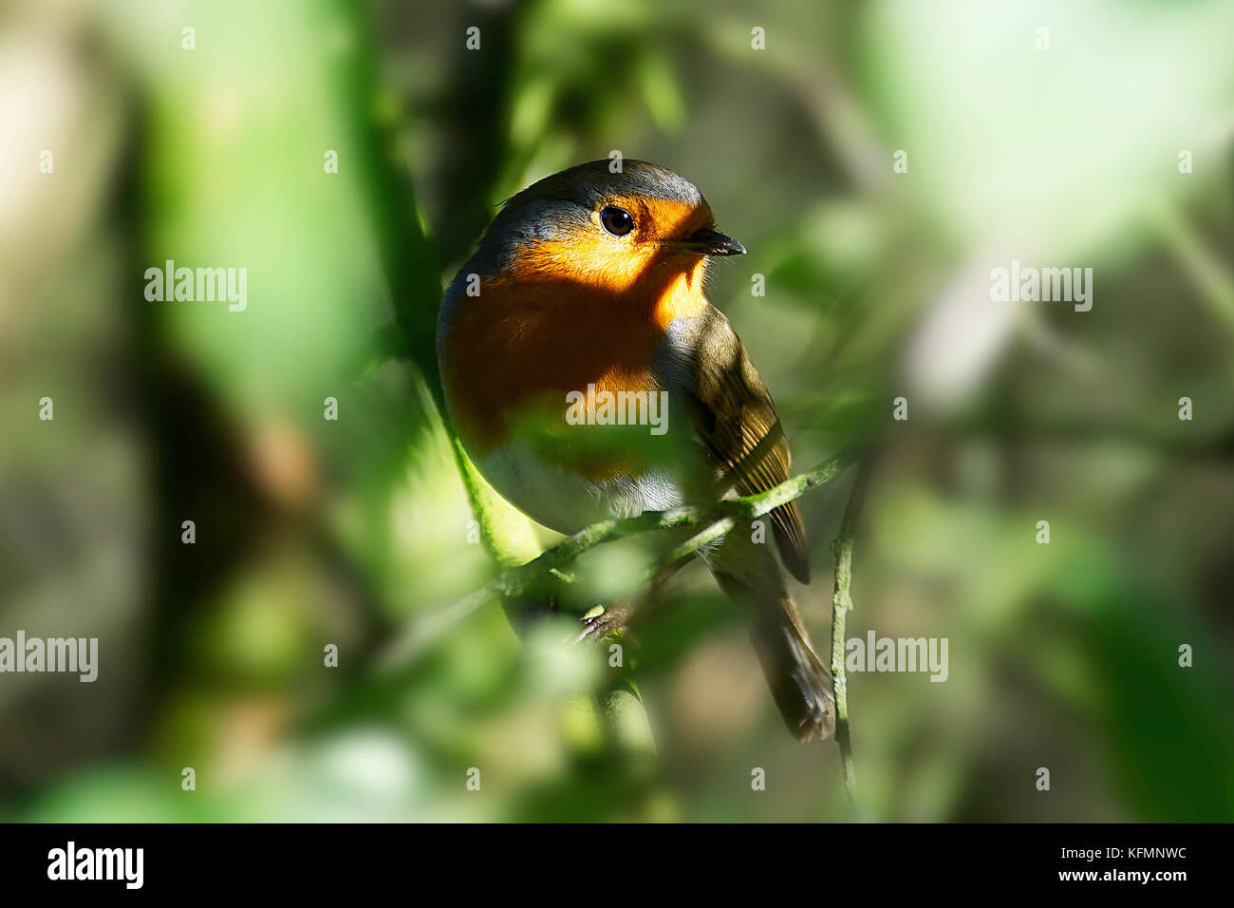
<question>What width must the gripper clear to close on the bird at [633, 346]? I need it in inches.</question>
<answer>I'd say 2.5 inches.</answer>
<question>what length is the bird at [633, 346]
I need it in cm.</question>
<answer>Estimated 14.1 centimeters.</answer>
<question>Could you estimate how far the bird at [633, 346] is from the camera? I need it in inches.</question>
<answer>It's 13.6 inches away.</answer>
